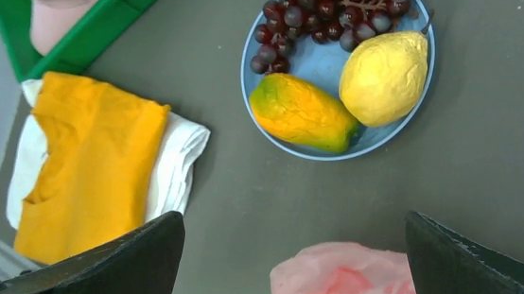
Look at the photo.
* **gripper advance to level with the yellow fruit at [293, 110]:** 177 mm
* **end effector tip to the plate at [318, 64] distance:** 282 mm
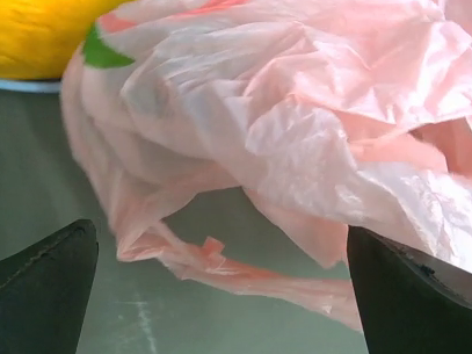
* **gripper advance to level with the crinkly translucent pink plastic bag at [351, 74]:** 28 mm
